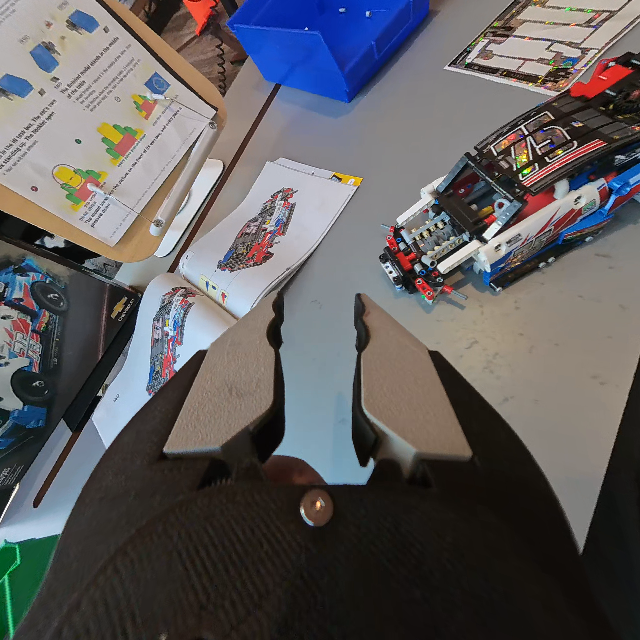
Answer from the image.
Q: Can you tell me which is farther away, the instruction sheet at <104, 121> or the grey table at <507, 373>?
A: the instruction sheet
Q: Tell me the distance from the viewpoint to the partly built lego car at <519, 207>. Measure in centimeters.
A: 20.8cm
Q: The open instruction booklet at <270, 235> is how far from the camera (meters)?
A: 0.398m
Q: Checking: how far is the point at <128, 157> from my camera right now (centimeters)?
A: 39.6cm
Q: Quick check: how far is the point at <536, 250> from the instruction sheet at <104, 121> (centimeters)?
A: 56.1cm
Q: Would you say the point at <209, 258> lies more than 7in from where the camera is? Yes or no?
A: yes
